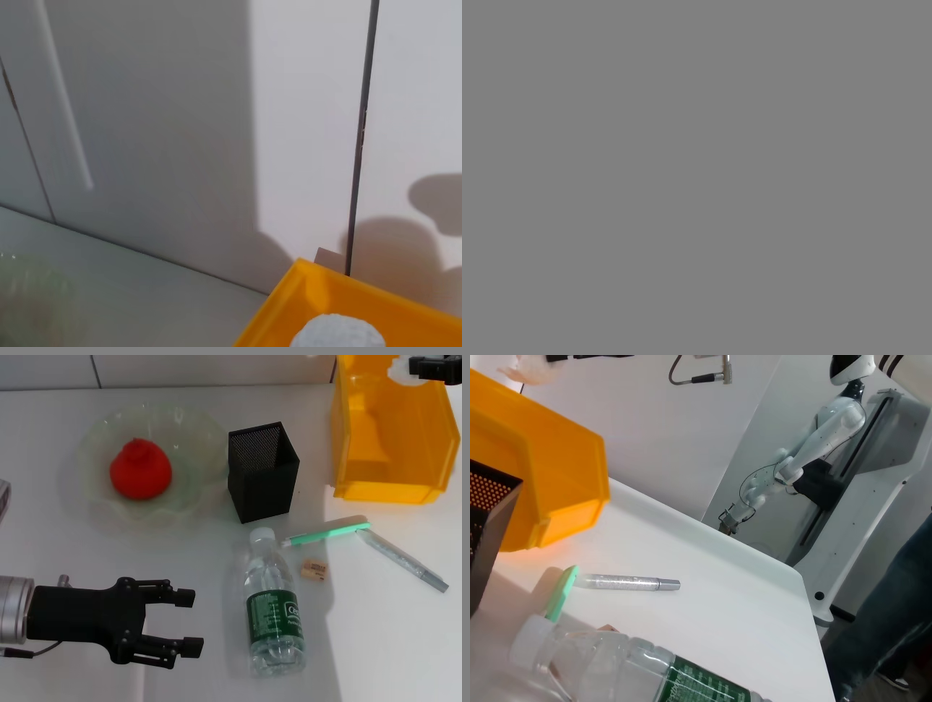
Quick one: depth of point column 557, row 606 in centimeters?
35.7
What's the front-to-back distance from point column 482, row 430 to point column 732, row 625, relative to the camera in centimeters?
12.1
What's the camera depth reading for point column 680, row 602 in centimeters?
48.0
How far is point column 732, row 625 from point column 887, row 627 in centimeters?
105.0
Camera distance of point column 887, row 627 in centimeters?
136.2
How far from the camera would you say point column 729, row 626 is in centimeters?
48.2
